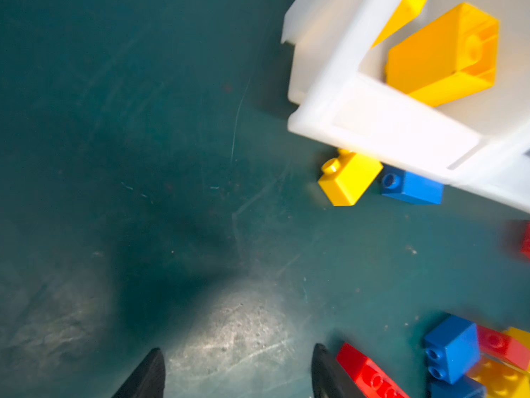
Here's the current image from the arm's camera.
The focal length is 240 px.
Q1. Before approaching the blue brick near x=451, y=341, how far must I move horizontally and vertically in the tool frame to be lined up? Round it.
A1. 0.16 m right / 0.07 m down

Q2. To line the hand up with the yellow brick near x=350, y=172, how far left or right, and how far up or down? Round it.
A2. 0.06 m right / 0.05 m up

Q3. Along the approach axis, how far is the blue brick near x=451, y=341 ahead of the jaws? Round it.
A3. 0.05 m

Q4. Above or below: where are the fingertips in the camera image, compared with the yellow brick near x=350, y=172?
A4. Below

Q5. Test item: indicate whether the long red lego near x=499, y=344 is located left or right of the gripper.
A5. Right

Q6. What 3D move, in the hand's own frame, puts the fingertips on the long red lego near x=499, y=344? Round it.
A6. 0.20 m right / 0.07 m down / 0.05 m forward

